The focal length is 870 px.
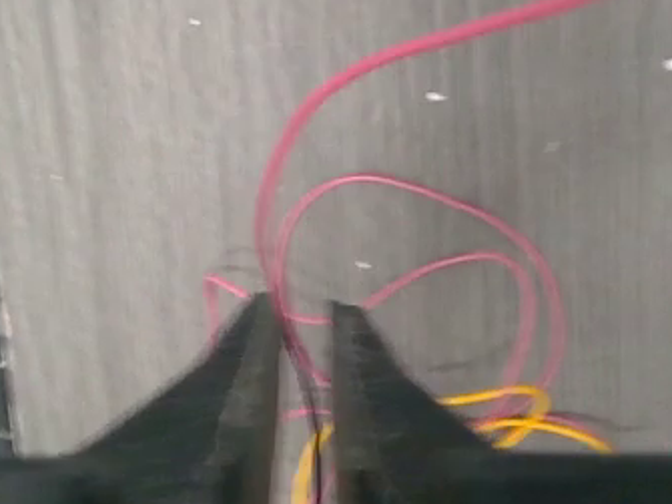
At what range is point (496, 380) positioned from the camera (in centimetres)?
24.5

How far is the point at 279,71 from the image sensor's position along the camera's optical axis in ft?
0.753

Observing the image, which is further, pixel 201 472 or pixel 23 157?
pixel 23 157

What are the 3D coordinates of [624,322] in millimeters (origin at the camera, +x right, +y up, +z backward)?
(79, -19, -238)

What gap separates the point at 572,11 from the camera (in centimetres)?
22.0

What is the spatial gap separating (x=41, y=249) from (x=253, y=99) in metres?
0.076

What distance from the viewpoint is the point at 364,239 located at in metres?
0.239

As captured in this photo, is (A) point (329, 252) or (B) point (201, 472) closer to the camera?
(B) point (201, 472)

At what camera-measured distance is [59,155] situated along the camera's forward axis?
0.240 metres

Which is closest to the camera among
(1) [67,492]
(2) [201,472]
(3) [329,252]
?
(1) [67,492]

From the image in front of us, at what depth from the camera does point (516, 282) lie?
0.782ft

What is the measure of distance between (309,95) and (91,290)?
84 mm

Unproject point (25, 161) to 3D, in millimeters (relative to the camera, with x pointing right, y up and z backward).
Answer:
(-87, 25, -241)

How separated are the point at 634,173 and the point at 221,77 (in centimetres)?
11.2

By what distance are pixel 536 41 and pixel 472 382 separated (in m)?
0.095

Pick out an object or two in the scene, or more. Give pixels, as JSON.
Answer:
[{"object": "yellow cable", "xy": [516, 424]}, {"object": "dark red strand", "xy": [315, 498]}]

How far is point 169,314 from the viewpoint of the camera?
24.8 centimetres

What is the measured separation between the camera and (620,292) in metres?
0.237
